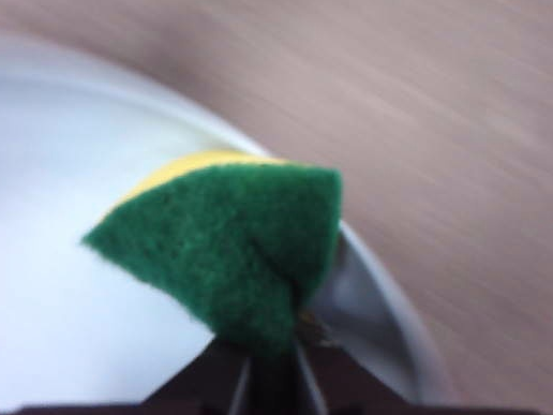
Q: Is it more than 6.6 in from the camera to the spot at pixel (465,146)? Reply YES or NO.
A: YES
Q: What's the z-distance of the spot at pixel (412,265) from the camera? Tell me briefly.
A: 10.7 in or so.
Q: closest to cam between the spot at pixel (176,286) and the spot at pixel (170,8)? Tell me briefly.
A: Closer: the spot at pixel (176,286)
Q: Is the spot at pixel (225,378) or is the spot at pixel (352,71) the farther one from the camera? Tell me briefly.
A: Looks like the spot at pixel (352,71).
